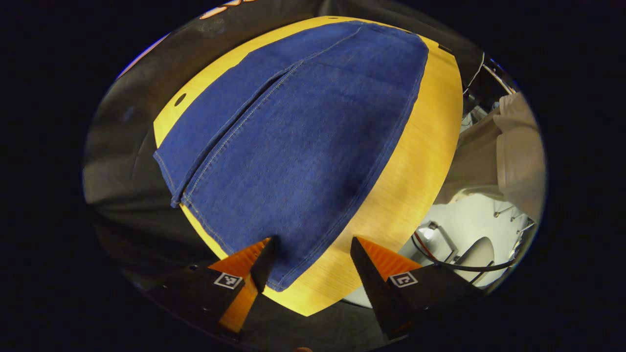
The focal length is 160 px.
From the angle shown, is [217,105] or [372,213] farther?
[217,105]

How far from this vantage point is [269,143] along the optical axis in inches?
6.15

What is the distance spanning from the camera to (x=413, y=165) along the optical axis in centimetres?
13.4

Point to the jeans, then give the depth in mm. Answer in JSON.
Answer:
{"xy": [303, 146], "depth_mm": 149}

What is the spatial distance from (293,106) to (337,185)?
112 mm

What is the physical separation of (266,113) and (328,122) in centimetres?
7.6

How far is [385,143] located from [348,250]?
0.122m

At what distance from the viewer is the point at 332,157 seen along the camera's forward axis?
14.3cm

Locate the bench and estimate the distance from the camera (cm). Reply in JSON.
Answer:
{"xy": [415, 161], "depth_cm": 13.4}

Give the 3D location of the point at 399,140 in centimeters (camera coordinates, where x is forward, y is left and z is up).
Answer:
(13.9, -9.0, 4.6)

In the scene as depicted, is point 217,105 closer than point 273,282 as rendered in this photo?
No

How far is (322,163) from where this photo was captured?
5.65 inches

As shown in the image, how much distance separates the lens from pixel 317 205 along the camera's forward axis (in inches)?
5.43

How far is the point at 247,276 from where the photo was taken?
0.070 m

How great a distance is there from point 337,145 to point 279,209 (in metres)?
0.087

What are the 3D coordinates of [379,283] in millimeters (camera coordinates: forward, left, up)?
(63, -38, -66)

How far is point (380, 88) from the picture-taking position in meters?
0.147

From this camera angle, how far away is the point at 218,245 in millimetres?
150
